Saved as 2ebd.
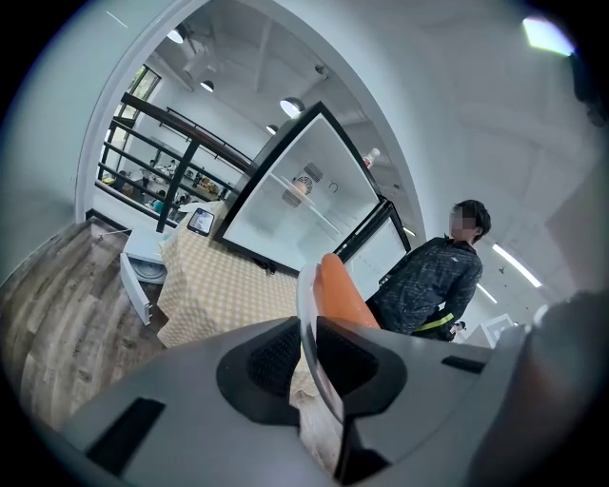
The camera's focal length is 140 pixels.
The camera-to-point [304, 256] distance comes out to 26 inches.
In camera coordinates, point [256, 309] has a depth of 13 inches.
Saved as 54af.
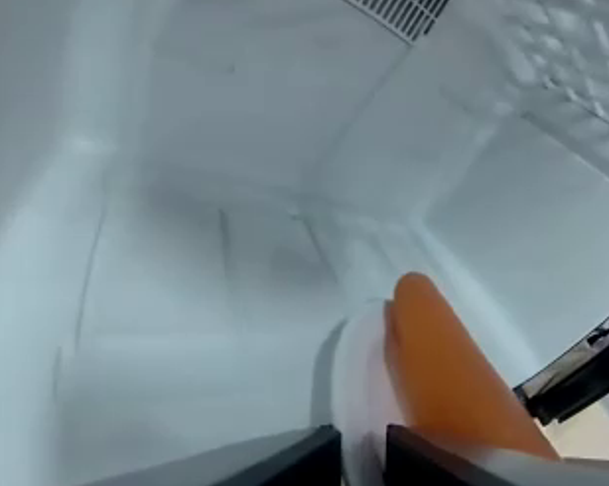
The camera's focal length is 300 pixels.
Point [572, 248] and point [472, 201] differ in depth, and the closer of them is point [572, 248].
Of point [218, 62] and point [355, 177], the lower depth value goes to point [218, 62].
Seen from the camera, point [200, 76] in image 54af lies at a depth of 7 inches.
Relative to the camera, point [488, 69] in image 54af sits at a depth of 9 inches.
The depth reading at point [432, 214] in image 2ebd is 82 inches.
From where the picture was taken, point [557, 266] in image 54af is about 8 inches away.
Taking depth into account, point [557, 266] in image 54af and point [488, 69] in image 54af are 7 inches apart.
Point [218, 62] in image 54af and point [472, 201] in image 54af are 10 inches apart.
